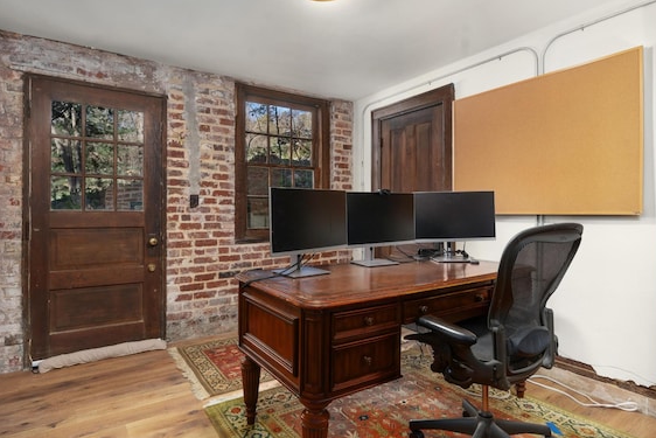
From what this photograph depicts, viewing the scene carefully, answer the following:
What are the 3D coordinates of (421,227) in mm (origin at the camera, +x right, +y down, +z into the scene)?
(680, 58, 2730)

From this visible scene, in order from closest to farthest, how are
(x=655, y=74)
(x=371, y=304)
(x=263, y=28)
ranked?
(x=371, y=304) < (x=655, y=74) < (x=263, y=28)

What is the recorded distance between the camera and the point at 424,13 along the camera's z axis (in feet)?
8.07

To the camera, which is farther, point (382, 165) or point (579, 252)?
point (382, 165)

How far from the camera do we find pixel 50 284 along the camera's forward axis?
293cm

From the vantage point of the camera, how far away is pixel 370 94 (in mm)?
4255

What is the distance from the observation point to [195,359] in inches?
120

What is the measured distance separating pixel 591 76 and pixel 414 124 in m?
1.59

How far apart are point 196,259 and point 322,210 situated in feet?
5.99

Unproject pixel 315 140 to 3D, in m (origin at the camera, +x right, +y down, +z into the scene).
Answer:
(-0.14, -0.90, 4.31)

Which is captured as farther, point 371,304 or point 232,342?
point 232,342

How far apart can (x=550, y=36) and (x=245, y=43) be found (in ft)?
7.36

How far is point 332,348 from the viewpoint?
1573 millimetres

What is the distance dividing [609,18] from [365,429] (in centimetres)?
290

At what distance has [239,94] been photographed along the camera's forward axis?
371 cm

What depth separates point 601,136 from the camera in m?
2.37

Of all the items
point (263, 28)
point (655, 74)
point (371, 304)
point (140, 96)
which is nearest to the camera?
point (371, 304)

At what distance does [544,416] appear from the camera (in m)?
2.20

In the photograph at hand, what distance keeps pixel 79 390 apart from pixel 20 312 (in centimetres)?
83

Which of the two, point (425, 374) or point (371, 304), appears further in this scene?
point (425, 374)

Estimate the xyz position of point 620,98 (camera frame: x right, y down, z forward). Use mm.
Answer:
(1783, -733, 2272)

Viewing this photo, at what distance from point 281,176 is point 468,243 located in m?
2.02

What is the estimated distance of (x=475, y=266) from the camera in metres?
2.45
